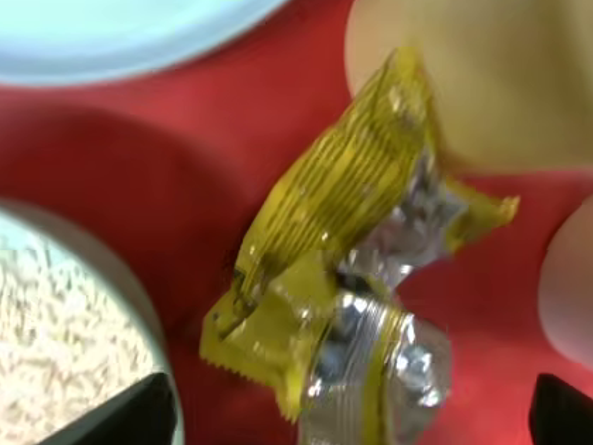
Sideways adjustment for the plate near column 34, row 33?
A. right by 0.081 meters
B. left by 0.081 meters
B
Tell me whether the jaws would still fall short of the plate near column 34, row 33 once pushed 0.033 meters along their axis.
A. Yes
B. No
A
Would you say the end effector should go up or down, in its camera view, to point directly at the plate near column 34, row 33?
A. down
B. up
B
